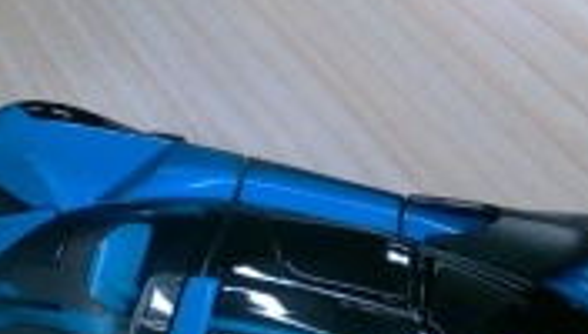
[request] For this image, is the surface at column 232, row 101 less than 6.6 centimeters away from the camera?
[reply] no
[request] So how far away from us is the surface at column 322, row 95 in this picture? In centimetres, please. Leave out the unit.
[reply] 14.7
[request] camera to the surface at column 405, row 165 distance pls
In centimetres, please. Leave out the unit.
[reply] 14.0
[request] Would the surface at column 582, row 265 be more than 7 centimeters from the camera in this shot?
[reply] yes
[request] Is the surface at column 375, row 18 nearer the camera than the surface at column 556, row 312, or is it the reverse?
[reply] surface at column 556, row 312
[request] How far into the scene is the surface at column 61, row 15, counting from the camera? In centimetres, please. Leave out the unit.
[reply] 15.3
